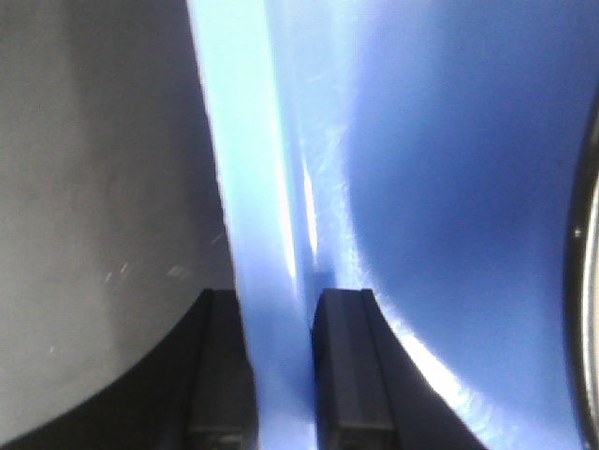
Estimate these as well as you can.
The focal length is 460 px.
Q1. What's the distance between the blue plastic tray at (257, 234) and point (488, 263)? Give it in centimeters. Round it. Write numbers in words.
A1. Eight centimetres.

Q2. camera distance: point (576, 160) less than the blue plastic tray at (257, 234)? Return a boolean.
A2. False

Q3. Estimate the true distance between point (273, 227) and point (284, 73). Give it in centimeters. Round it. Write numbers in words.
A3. Five centimetres.

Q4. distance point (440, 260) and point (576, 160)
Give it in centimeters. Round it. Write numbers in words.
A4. Five centimetres.

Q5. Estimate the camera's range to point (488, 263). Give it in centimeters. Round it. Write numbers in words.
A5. Fourteen centimetres.

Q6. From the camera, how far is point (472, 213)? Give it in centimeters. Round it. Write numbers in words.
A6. Fourteen centimetres.

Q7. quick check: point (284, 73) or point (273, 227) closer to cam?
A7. Point (273, 227).

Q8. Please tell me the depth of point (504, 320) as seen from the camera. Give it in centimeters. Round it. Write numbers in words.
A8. Fourteen centimetres.

